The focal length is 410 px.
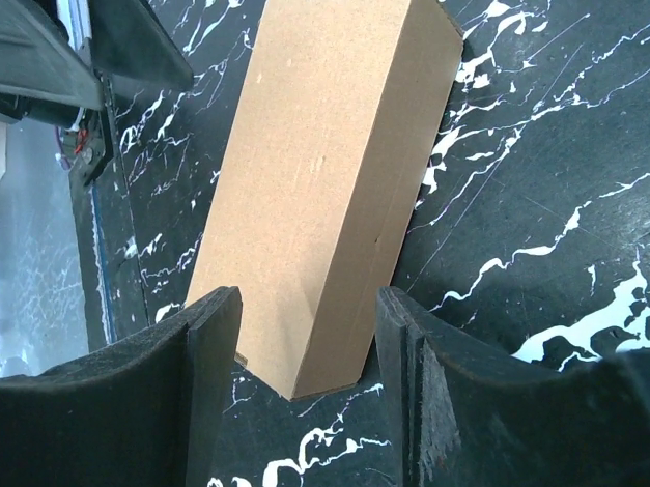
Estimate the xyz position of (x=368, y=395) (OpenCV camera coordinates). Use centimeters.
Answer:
(2.3, 7.9, 21.0)

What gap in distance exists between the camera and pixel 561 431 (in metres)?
0.041

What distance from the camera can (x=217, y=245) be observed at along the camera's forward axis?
0.713 ft

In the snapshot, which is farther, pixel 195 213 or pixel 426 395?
pixel 195 213

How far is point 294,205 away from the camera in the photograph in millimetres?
184

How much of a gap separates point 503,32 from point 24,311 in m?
0.707

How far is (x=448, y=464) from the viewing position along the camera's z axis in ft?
0.239

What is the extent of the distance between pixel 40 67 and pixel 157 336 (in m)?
0.166

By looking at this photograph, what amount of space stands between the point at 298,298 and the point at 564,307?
10.7cm

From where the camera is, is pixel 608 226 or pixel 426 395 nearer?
pixel 426 395

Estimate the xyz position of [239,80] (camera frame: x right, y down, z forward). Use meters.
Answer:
(-0.065, -0.124, 0.311)

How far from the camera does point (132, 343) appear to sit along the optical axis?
0.290ft

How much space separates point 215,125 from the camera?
1.065 ft

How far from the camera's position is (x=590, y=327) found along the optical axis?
0.498ft

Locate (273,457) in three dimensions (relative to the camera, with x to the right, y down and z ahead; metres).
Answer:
(-0.032, 0.132, 0.248)

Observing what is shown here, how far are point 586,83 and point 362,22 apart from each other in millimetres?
94

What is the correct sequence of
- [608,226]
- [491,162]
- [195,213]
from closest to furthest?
[608,226] < [491,162] < [195,213]

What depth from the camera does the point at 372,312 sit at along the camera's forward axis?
0.200m

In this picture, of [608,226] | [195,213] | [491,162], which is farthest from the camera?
[195,213]

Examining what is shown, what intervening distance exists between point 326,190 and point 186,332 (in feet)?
0.302

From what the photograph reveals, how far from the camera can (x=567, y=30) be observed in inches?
6.62

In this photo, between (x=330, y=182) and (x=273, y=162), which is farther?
(x=273, y=162)

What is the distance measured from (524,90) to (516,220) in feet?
0.187
